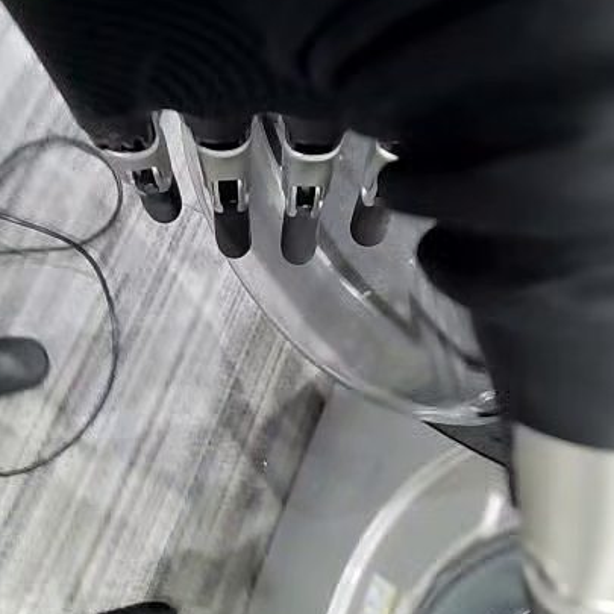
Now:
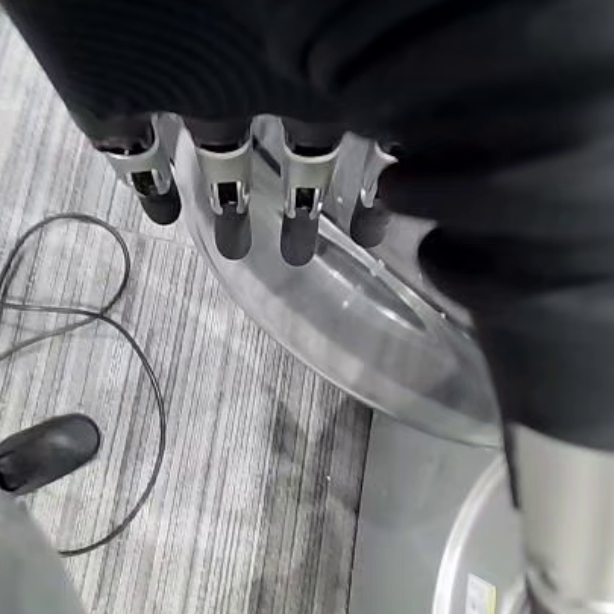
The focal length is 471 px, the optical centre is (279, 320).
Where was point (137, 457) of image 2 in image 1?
[80, 396]
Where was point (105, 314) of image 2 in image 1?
[83, 247]
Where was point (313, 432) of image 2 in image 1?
[261, 415]
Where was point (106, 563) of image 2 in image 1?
[24, 493]
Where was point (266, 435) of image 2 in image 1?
[214, 407]
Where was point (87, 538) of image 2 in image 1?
[9, 464]
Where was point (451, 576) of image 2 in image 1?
[357, 572]
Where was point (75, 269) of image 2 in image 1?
[64, 195]
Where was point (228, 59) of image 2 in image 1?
on the gripper
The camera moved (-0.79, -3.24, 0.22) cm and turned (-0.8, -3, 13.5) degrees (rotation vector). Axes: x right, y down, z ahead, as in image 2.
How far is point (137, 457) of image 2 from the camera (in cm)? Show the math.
Same point in image 1: (80, 396)
Lens distortion: small
Without the rotation = (80, 396) rotated by (0.8, 3, -13.5) degrees = (131, 428)
Disparity in y = 428 − 457 = -29 px
Pixels from centre = 428 − 320 = 108 px
Depth = (focal length × move down − pixels from centre × move ahead) / disparity = (471 × (-3.24) − 108 × 0.22) / (-29) = (-1526.04 − 23.76) / (-29) = -1549.8 / (-29) = 53.4 cm
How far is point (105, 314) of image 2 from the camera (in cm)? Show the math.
Same point in image 1: (83, 247)
Lens distortion: small
Without the rotation = (83, 247) rotated by (0.8, 3, -13.5) degrees = (99, 286)
Disparity in y = 286 − 314 = -28 px
Pixels from centre = 286 − 320 = -34 px
Depth = (focal length × move down − pixels from centre × move ahead) / disparity = (471 × (-3.24) − (-34) × 0.22) / (-28) = (-1526.04 − (-7.48)) / (-28) = -1518.56 / (-28) = 54.2 cm
